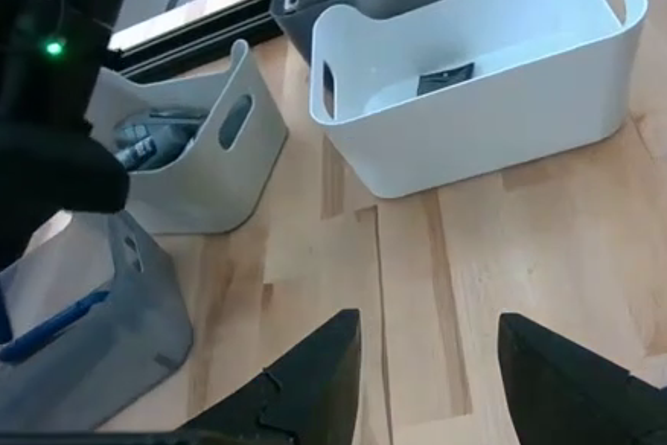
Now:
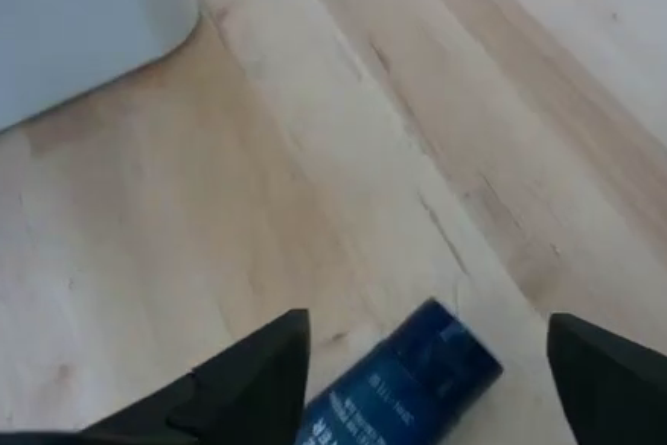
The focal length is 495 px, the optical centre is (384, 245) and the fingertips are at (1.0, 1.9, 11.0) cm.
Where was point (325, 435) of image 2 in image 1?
out of view
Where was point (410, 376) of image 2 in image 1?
out of view
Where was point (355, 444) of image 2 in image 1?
out of view
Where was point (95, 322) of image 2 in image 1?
[544, 297]
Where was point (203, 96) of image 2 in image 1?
[622, 172]
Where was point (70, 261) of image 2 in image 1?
[528, 258]
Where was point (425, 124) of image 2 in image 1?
out of view
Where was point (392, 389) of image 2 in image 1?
out of view
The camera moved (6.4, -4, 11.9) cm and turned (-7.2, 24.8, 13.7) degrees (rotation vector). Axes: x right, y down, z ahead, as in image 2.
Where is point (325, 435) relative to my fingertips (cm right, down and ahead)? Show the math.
Same point in image 1: out of view, so can't triangulate
Depth ≈ 12.5 cm
Right of the camera = (x - centre x) · depth / focal length = (325 - 384) · 12.5 / 495 = -1.5 cm
Down from the camera = (y - centre y) · depth / focal length = (435 - 245) · 12.5 / 495 = 4.8 cm
From the fingertips = (right, down, depth) - fingertips = (-1.5, 4.8, 12.5) - (1.0, 1.9, 11.0) = (-2.5, 2.9, 1.5) cm
Would the fingertips close on that exact spot? no
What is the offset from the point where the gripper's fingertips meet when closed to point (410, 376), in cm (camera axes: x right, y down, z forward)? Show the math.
Same point in image 1: out of view, so can't triangulate
Depth ≈ 12.5 cm
Right of the camera = (x - centre x) · depth / focal length = (410 - 384) · 12.5 / 495 = 0.7 cm
Down from the camera = (y - centre y) · depth / focal length = (376 - 245) · 12.5 / 495 = 3.3 cm
From the fingertips = (right, down, depth) - fingertips = (0.7, 3.3, 12.5) - (1.0, 1.9, 11.0) = (-0.3, 1.4, 1.5) cm
Would the fingertips close on that exact spot? no
